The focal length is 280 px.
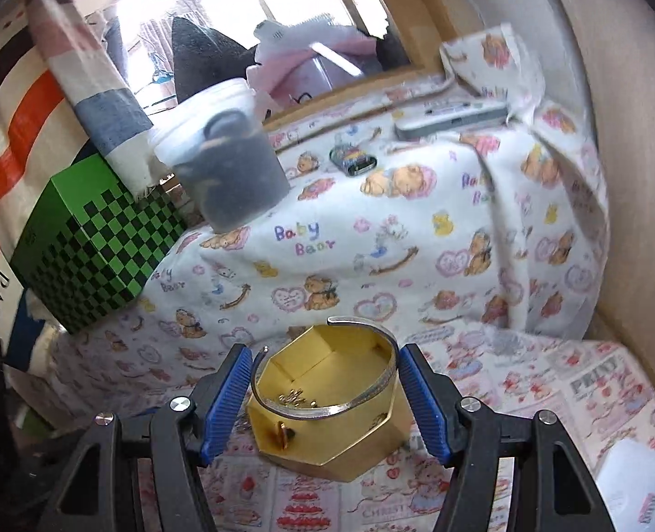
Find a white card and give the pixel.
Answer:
(636, 497)

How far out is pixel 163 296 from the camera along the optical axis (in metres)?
0.218

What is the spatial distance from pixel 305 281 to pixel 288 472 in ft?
0.488

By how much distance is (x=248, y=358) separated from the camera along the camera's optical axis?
0.112 metres

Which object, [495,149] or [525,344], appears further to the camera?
[525,344]

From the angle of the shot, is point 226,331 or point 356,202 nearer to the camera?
point 356,202

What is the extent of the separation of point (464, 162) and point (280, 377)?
0.724 feet

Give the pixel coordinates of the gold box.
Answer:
(353, 443)

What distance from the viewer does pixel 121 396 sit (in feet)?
1.057

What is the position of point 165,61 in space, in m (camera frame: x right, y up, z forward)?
(-0.487, 0.629, 0.573)

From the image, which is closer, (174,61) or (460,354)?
(460,354)

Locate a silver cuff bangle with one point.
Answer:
[326, 409]

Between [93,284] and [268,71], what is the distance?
1.014ft

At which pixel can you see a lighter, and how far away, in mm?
[353,159], 187 mm

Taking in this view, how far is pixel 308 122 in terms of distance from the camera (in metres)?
0.249

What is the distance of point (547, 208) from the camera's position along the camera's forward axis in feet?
0.543

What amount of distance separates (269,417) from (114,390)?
33.4 cm

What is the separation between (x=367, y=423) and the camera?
0.174 meters

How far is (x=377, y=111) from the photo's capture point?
23.8 centimetres

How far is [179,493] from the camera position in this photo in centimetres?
3.9

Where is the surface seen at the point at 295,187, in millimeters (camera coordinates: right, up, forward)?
(-26, 64, 221)
